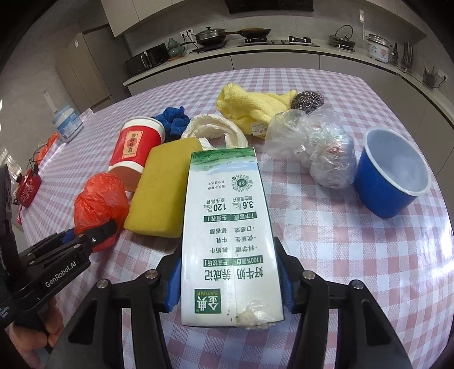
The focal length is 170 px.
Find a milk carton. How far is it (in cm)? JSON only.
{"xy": [231, 227], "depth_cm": 9.6}
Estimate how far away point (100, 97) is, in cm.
147.5
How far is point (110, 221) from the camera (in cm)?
14.7
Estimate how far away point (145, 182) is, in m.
0.165
